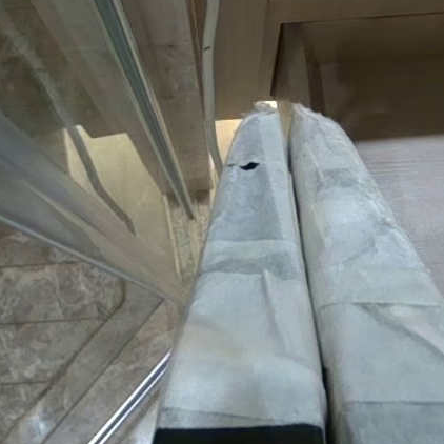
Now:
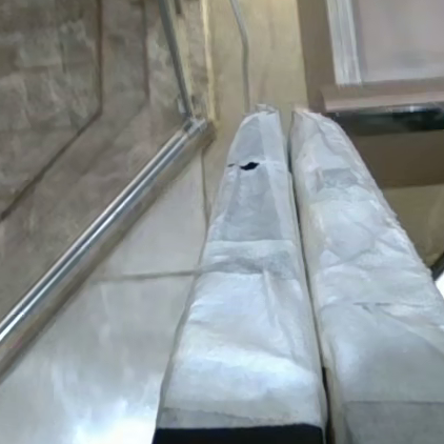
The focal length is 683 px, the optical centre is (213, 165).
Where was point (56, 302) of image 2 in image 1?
out of view
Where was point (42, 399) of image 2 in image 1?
out of view
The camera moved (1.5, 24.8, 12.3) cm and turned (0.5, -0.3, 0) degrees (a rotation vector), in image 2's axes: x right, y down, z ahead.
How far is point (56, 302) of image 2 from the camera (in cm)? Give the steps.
Same point in image 1: out of view, so can't triangulate
Depth by eye ≈ 72.3 cm
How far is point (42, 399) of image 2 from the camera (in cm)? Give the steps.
Same point in image 1: out of view, so can't triangulate
Depth by eye ≈ 71.0 cm
